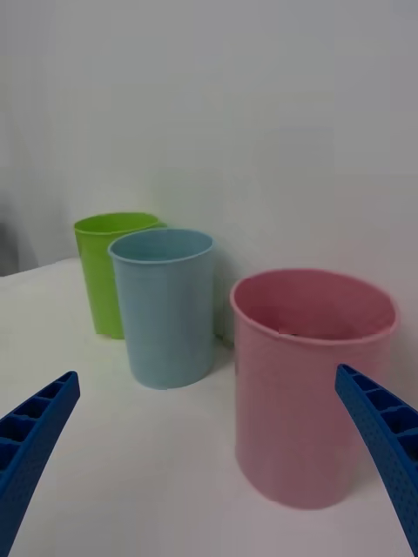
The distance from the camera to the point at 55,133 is 96.3 cm.
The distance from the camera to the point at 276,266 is 50.9 cm.
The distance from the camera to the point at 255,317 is 42.2 cm.
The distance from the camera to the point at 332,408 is 30.4 cm.
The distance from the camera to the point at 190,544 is 33.6 cm.
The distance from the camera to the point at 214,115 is 51.2 cm.
